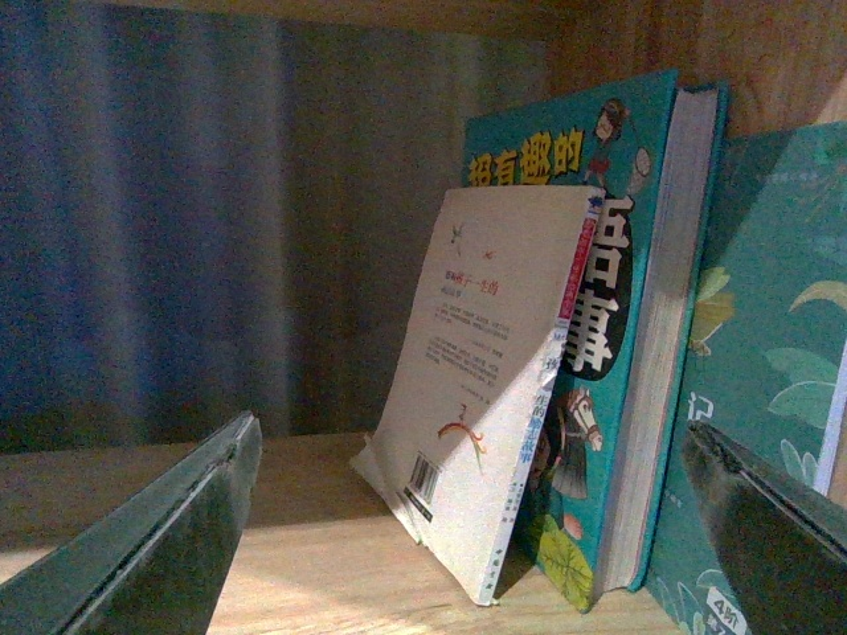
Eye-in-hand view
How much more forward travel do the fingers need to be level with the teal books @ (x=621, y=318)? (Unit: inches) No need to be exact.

Roughly 5in

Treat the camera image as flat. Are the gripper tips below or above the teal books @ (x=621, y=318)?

Below

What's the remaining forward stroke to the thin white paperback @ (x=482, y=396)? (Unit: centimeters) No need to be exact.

Roughly 15cm

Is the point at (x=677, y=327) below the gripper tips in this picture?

No

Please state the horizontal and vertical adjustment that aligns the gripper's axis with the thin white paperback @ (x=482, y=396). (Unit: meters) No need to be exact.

0.02m right; 0.11m down

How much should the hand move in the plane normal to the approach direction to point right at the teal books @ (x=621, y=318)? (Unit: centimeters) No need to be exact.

8cm right; 5cm down

